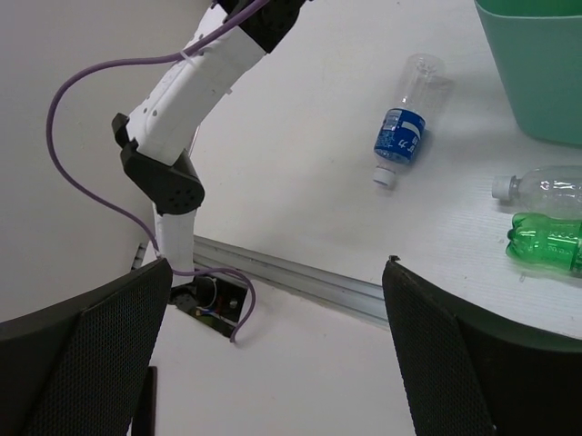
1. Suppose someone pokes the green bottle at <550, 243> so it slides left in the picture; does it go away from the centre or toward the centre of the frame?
toward the centre
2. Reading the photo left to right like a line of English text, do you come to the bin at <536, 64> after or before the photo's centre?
after
